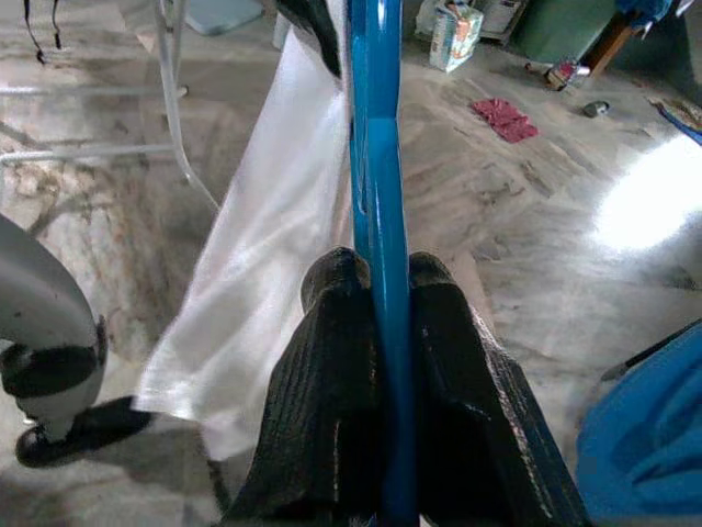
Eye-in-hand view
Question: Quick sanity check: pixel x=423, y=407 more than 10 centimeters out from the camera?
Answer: No

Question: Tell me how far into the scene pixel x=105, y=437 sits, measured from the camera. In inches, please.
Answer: Roughly 28.9 inches.

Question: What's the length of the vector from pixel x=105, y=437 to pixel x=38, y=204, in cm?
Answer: It comes to 56.6 centimeters.

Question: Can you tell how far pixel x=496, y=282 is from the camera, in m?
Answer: Looks like 1.205 meters.

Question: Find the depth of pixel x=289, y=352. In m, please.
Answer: Looks like 0.067 meters.

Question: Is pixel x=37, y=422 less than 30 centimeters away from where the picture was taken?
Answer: No

